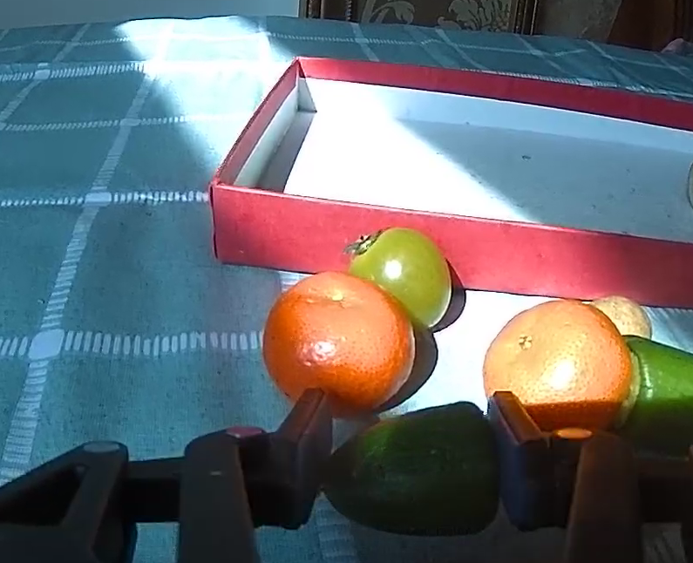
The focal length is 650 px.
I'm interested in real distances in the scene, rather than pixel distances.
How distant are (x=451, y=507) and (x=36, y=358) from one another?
14.6 cm

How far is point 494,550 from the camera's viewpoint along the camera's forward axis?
0.153 m

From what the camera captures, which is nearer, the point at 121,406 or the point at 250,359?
the point at 121,406

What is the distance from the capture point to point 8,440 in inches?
6.69

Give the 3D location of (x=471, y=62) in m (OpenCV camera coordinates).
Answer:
(0.106, -0.189, 0.532)

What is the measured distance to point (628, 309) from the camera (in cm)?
20.1

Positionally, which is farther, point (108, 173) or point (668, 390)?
point (108, 173)

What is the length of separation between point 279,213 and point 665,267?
0.148 m

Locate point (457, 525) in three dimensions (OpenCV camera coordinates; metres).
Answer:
(0.022, 0.052, 0.130)

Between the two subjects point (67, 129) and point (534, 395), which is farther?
point (67, 129)

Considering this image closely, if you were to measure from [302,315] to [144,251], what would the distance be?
0.349 feet

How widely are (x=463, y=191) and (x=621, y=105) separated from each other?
149 millimetres

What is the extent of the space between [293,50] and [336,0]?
1.130 feet

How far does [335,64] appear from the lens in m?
0.386

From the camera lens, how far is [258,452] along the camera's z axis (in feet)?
0.344

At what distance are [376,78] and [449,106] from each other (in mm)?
49

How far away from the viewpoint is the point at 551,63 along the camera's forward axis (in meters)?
0.574

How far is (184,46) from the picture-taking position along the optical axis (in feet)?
1.694

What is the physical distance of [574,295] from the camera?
0.243 meters

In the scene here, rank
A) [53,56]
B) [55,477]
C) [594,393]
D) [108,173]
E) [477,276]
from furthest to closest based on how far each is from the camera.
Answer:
[53,56] → [108,173] → [477,276] → [594,393] → [55,477]

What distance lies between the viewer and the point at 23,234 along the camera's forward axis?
0.262 m

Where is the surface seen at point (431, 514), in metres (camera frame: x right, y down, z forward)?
(0.017, 0.049, 0.128)

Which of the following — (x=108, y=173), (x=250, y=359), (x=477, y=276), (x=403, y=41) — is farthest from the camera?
(x=403, y=41)
